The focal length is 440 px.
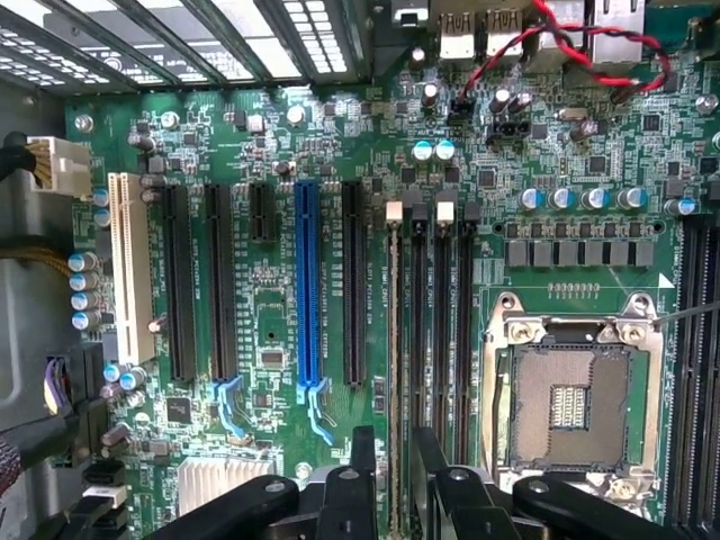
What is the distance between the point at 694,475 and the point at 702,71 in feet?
0.57

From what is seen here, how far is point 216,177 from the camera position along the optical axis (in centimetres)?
20.2

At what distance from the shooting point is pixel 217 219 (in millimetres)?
197

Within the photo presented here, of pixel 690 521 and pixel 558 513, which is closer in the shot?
pixel 558 513

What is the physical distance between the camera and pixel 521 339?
192mm

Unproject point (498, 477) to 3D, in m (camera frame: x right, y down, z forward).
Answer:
(0.063, 0.092, 0.200)

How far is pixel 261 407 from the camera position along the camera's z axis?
0.692ft

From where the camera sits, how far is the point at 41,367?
0.653 feet

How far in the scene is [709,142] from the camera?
0.18 meters

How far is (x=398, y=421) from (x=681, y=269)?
0.14m

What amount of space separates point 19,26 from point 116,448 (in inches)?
7.07

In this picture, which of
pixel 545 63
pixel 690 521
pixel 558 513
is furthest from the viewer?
pixel 690 521

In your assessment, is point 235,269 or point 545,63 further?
point 235,269

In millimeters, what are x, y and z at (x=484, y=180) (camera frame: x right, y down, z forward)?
(54, -41, 191)

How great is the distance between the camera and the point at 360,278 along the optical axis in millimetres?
198

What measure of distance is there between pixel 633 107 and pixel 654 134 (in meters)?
0.01

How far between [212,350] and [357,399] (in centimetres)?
7.1

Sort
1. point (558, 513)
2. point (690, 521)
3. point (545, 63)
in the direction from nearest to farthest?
point (558, 513) < point (545, 63) < point (690, 521)

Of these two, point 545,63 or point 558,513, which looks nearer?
point 558,513

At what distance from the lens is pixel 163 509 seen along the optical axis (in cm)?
22.1

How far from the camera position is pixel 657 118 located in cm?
18.2

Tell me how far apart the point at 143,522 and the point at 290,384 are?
109 mm

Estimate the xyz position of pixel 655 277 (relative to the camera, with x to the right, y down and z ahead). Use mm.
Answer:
(127, 1, 188)
